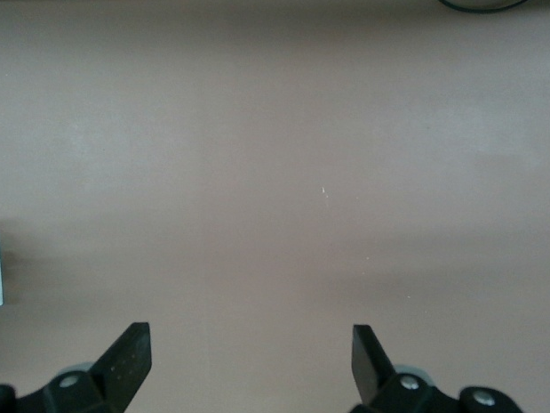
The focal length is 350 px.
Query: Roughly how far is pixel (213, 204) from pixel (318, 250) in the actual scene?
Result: 19.2 cm
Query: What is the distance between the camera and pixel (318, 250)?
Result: 58.1 cm
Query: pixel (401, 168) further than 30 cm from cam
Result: yep
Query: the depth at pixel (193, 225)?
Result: 57.2 cm
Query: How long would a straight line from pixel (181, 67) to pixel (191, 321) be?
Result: 42.1 cm
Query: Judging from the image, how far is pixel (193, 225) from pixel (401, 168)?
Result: 36.0 cm
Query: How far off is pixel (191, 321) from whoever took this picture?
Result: 58.5 cm
